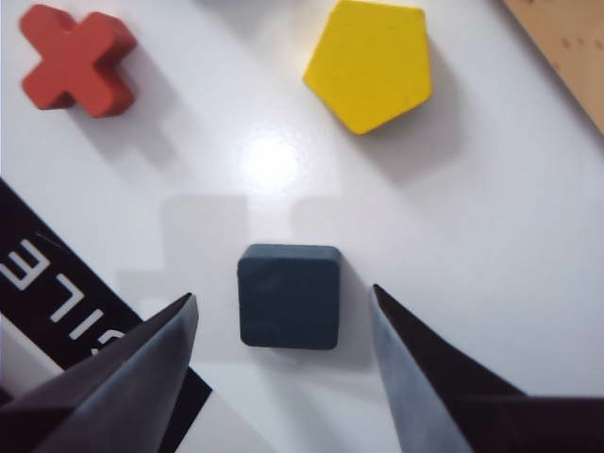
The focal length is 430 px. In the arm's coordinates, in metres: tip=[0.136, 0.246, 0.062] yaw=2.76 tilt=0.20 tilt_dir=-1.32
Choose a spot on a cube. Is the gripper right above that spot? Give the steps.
Cube: pixel (288, 293)
Where the gripper would land: (281, 301)
Gap right in the picture ≈ 0.002 m
Gap up in the picture ≈ 0.003 m
Picture right, in the arm's axes = (cos(yaw), sin(yaw)) = (cos(2.76), sin(2.76)) = (-0.928, 0.372)
Picture up, in the arm's axes = (-sin(yaw), cos(yaw)) = (-0.372, -0.928)
Move = gap right * picture right + gap up * picture up = 0.002 * (-0.928, 0.372) + 0.003 * (-0.372, -0.928) = (-0.003, -0.002) m
Target = tip + move = (0.136, 0.246) + (-0.003, -0.002) = (0.133, 0.244) m
Length of the move = sqrt((-0.003)^2 + (-0.002)^2) = 0.004 m
Lined up (within 0.02 m)? 0.004 < 0.02, so yes
